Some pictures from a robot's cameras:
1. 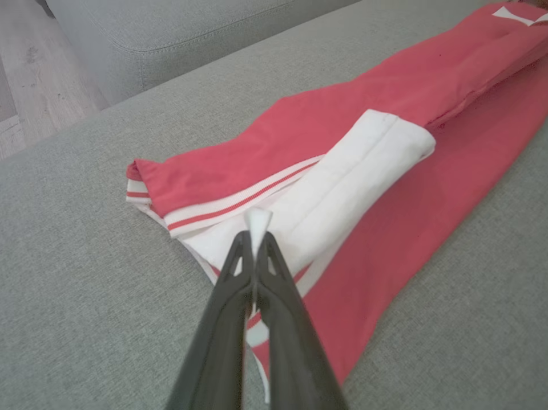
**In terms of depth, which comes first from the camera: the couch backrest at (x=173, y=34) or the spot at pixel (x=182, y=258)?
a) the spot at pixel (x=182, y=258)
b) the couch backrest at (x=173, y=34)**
a

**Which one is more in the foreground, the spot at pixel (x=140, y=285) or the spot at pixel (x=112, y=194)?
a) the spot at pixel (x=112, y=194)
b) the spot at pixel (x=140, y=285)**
b

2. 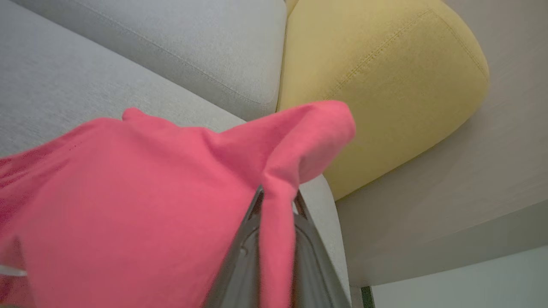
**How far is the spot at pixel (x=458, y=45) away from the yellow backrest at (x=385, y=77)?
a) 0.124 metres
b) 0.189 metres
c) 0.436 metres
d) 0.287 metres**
a

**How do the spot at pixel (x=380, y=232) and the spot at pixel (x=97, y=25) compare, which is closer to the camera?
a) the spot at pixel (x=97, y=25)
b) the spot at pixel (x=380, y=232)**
a

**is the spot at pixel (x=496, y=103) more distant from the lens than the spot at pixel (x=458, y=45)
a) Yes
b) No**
a

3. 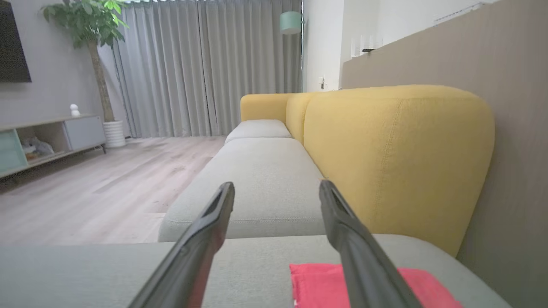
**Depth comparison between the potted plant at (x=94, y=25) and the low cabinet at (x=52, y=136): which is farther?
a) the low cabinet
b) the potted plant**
b

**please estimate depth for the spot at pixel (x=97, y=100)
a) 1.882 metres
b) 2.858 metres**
b

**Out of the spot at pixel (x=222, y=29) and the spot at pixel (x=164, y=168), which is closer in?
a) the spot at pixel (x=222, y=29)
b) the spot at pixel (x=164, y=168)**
b

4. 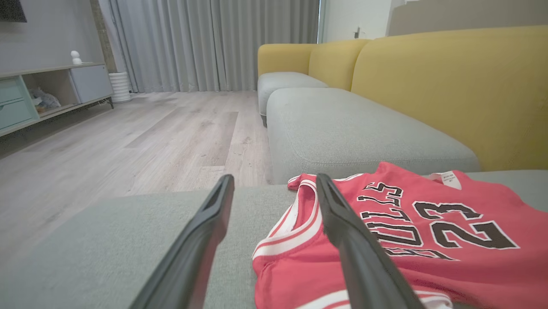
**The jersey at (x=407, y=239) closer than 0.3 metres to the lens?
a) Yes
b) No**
a

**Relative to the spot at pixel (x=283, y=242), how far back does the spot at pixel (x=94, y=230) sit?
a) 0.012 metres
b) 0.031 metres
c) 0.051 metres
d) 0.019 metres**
c

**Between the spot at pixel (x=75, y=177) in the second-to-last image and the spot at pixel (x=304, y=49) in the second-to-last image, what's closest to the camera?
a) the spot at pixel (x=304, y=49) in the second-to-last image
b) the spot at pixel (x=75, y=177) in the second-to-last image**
b

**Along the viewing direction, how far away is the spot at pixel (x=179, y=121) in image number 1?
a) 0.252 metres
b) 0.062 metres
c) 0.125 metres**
a

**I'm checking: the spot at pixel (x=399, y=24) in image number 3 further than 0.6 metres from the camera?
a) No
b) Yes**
b

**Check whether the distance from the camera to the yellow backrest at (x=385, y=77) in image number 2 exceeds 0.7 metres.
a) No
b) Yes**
a

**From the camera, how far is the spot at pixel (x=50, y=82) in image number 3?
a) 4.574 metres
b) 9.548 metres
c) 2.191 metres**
c

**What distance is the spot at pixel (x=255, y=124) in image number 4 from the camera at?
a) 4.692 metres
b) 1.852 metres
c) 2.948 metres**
b

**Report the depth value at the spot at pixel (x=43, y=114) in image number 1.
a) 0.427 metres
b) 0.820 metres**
b

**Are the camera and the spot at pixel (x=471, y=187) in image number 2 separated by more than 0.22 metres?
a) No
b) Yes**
b

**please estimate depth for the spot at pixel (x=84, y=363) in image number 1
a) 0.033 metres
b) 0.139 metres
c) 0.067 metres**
b

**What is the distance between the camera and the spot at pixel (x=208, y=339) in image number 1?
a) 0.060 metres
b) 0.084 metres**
a

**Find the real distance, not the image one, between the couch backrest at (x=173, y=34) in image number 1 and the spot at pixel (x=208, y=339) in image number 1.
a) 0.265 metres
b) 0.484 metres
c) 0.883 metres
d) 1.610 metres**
b

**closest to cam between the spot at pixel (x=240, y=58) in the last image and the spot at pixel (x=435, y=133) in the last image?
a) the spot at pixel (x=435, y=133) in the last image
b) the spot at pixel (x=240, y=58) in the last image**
a

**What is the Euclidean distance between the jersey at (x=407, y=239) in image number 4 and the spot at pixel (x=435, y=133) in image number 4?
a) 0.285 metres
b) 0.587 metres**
b

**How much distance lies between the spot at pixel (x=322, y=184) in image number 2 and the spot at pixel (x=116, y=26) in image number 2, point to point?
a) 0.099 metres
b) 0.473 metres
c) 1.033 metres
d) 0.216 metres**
b

